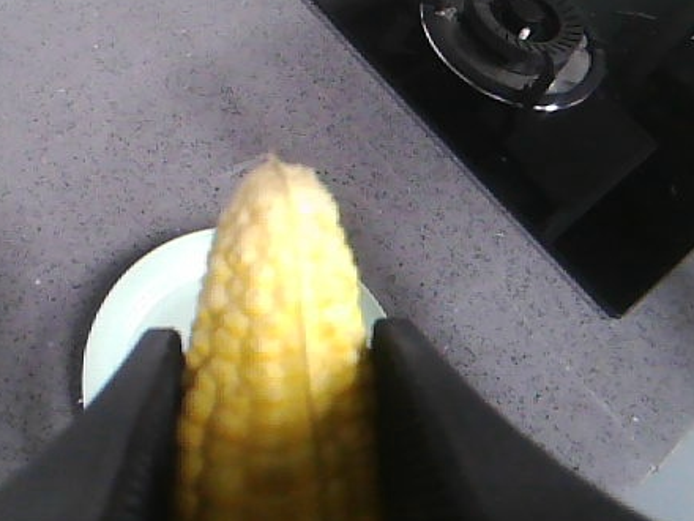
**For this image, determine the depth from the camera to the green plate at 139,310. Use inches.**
~17.8 in

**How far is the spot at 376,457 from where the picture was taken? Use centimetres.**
~8.3 cm

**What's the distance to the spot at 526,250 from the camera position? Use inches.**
~23.4 in

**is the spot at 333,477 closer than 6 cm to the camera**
No

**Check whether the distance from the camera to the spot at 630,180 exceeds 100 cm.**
No

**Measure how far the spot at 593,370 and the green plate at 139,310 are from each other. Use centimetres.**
~31.1 cm

